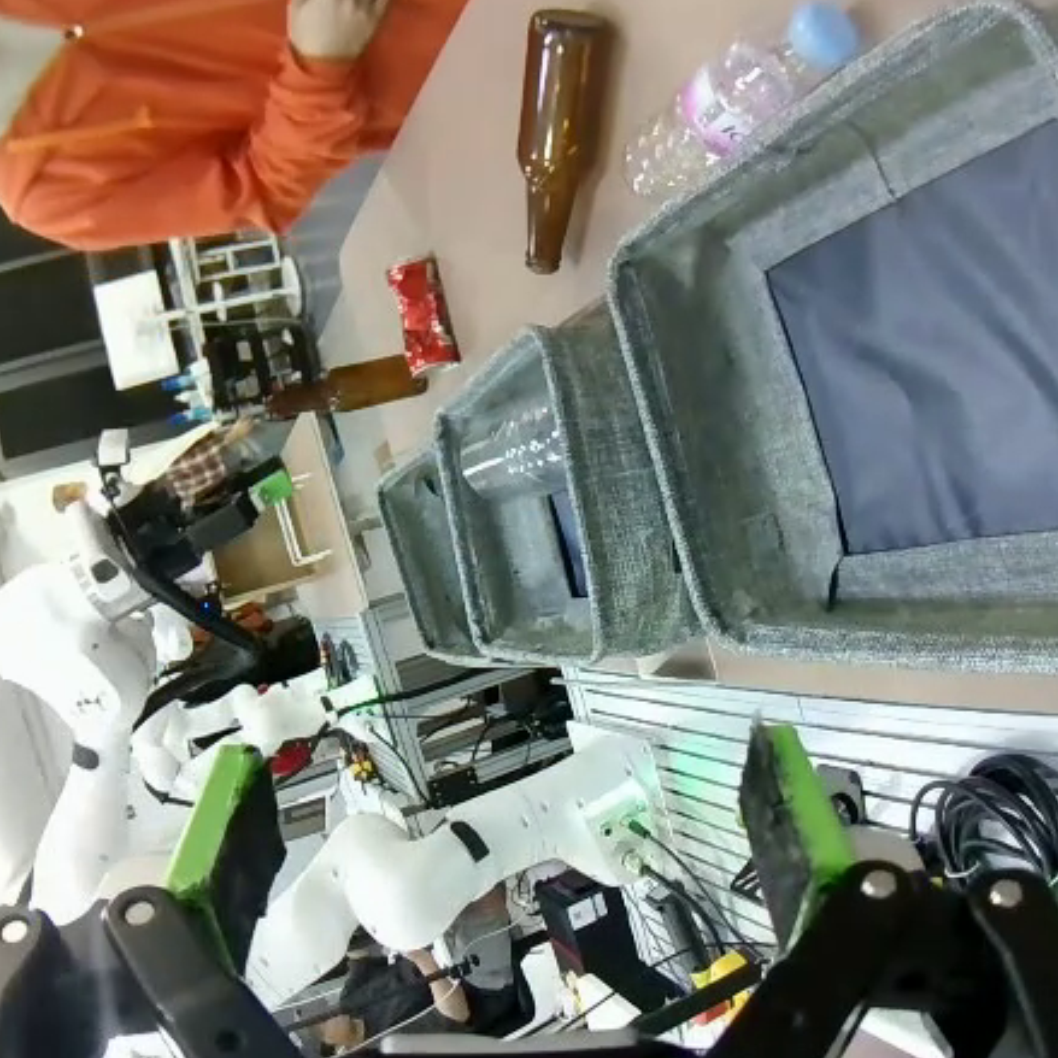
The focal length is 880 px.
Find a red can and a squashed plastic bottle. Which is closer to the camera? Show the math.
Red can: pixel (413, 278), depth ≈ 89.6 cm
Squashed plastic bottle: pixel (750, 83), depth ≈ 36.0 cm
Compare the depths: 36.0 < 89.6
Closer: squashed plastic bottle
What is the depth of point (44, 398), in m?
5.503
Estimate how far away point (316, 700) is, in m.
2.876
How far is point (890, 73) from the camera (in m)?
0.260
